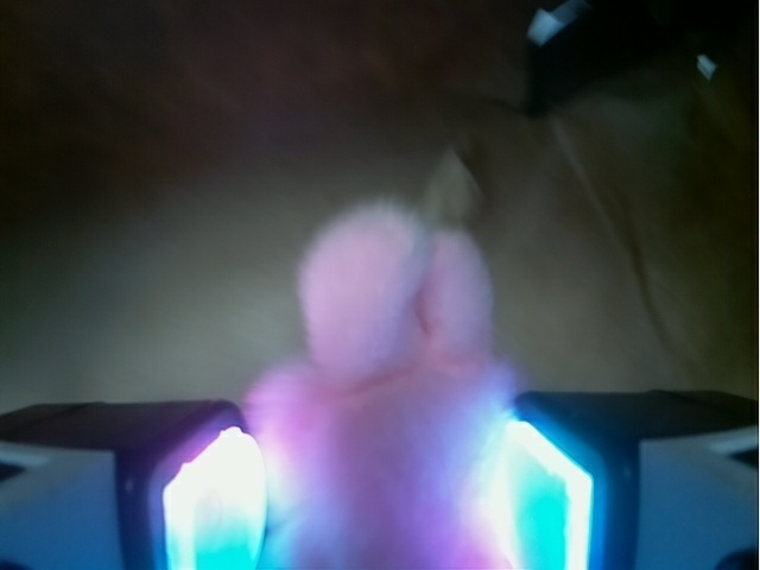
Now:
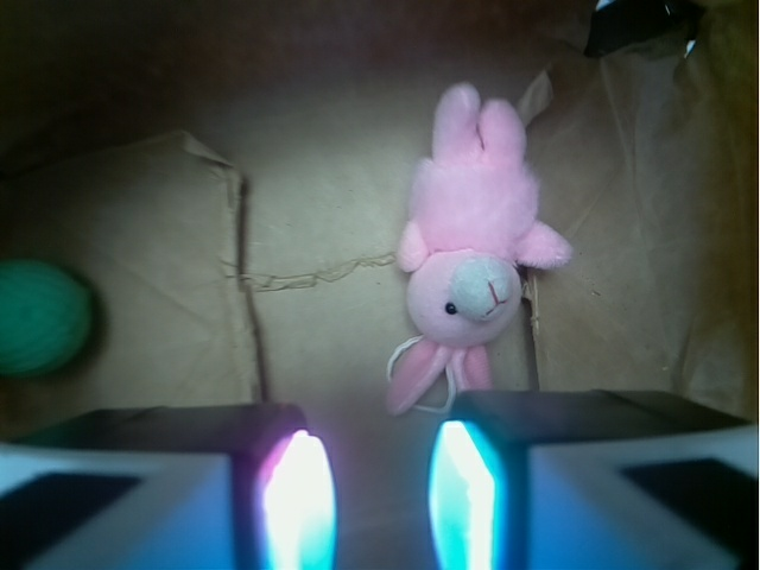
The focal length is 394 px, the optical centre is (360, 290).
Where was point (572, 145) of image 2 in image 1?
[537, 254]
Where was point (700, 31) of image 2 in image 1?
[719, 35]
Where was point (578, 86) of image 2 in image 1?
[526, 159]
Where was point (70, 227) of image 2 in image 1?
out of view
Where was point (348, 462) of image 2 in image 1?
out of view
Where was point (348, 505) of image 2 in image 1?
out of view
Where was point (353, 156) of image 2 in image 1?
[166, 333]
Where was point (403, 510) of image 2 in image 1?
out of view
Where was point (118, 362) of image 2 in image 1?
out of view
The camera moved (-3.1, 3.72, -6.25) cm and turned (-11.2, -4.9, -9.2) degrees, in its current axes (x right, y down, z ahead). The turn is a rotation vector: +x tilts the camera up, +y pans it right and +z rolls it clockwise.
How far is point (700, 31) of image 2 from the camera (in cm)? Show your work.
Same point in image 1: (719, 35)
Lens distortion: too large to triangulate
Depth by eye ~ 10.8 cm
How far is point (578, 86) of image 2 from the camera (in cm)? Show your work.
Same point in image 1: (526, 159)
Lens distortion: too large to triangulate
Depth by eye ~ 14.2 cm
